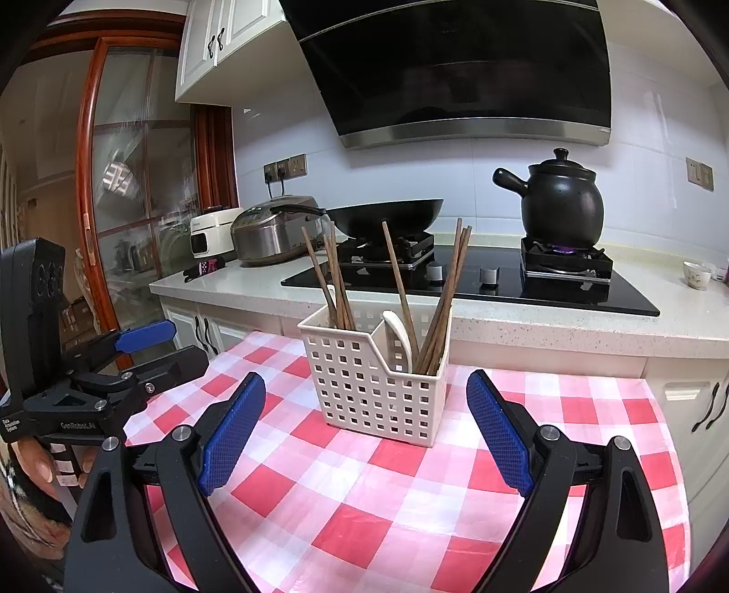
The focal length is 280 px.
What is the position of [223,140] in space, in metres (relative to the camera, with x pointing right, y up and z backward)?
(-0.765, 0.863, -1.180)

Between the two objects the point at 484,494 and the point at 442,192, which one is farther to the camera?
the point at 442,192

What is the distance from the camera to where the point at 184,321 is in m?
0.881

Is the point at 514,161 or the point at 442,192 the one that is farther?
the point at 442,192

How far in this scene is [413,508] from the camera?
214 mm

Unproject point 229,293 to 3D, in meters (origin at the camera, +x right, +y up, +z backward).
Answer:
(-0.336, 0.021, -0.631)

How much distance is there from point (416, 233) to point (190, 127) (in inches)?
54.20

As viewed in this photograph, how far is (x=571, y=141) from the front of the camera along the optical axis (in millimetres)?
598

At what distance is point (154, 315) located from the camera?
1.125 m

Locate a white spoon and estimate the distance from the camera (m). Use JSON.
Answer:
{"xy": [404, 340], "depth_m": 0.304}

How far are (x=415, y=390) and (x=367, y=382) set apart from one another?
0.168 ft

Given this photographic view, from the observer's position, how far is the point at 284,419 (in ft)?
1.159

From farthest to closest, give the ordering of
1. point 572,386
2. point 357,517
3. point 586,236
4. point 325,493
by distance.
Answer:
point 586,236 > point 572,386 > point 325,493 > point 357,517

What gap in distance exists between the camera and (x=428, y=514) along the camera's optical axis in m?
0.204

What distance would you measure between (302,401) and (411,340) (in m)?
0.195

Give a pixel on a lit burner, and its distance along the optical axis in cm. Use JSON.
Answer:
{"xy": [562, 250], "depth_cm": 49.2}

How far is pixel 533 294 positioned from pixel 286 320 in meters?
0.495

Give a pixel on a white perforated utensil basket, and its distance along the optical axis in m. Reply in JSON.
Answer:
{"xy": [376, 385], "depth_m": 0.277}

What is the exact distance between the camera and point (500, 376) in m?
0.389

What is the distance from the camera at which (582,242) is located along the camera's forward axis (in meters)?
0.456
